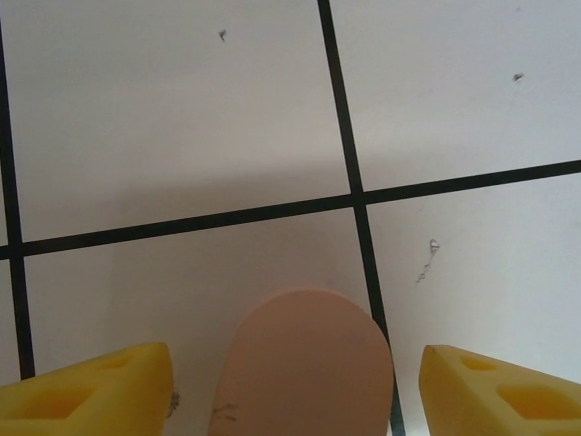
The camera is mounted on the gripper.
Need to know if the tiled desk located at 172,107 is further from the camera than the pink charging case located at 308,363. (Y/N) Y
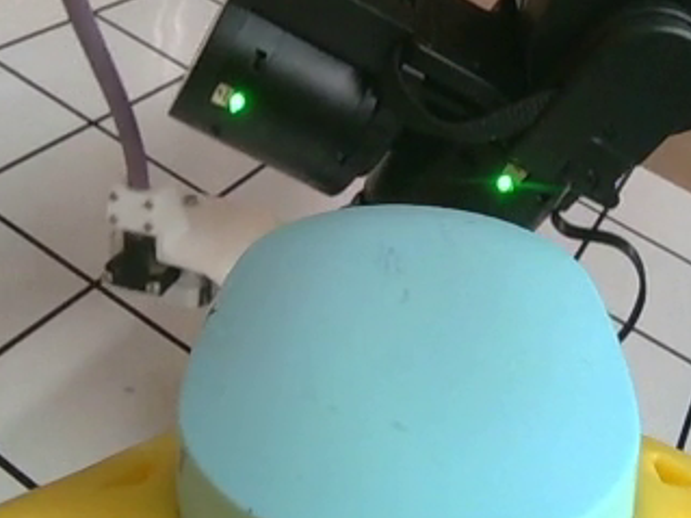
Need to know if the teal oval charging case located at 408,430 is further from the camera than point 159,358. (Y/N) N
